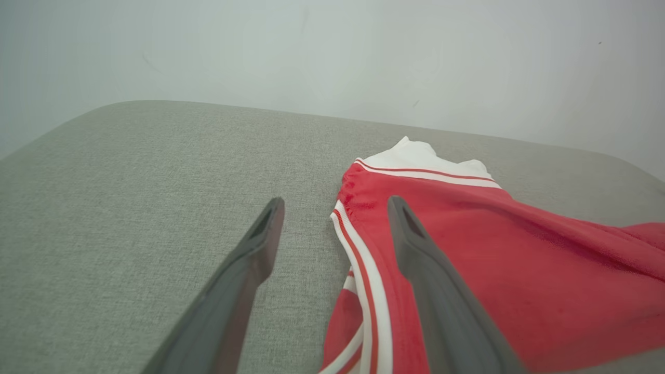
How far is the spot at x=559, y=141 from where the picture was taken?
66.1 cm
Find out if the spot at x=563, y=84 is farther than 40 cm from the camera
Answer yes or no.
yes
Distance of the spot at x=291, y=302 from the lens?
16.3 cm
If I'm looking through this camera, how far away is the spot at x=489, y=335?
5.7 cm
